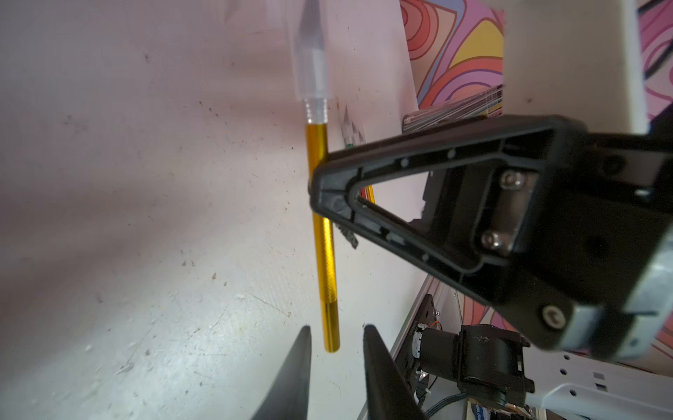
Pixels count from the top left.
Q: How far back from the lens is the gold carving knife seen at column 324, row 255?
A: 3.9 inches
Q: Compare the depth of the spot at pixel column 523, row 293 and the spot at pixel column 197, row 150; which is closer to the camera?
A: The spot at pixel column 523, row 293
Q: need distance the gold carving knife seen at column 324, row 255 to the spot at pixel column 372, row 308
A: 9.3 inches
